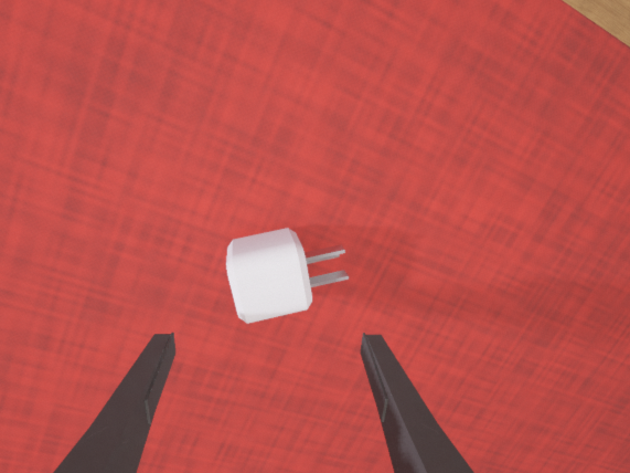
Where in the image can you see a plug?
(275, 274)

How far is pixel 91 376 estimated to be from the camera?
0.572 ft

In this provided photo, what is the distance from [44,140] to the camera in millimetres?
134

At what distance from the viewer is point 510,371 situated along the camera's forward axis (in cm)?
23.2

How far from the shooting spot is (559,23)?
0.16 meters

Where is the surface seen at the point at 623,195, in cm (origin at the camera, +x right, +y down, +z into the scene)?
(16.7, -2.4, 20.4)

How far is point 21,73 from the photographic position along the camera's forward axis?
0.409 ft

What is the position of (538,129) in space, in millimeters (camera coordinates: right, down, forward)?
(110, -54, 180)

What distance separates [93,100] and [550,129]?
0.697 ft

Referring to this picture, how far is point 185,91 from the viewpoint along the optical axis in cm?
13.9

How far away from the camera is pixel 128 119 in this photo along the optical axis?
13.8cm

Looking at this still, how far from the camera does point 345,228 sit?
17.6 cm
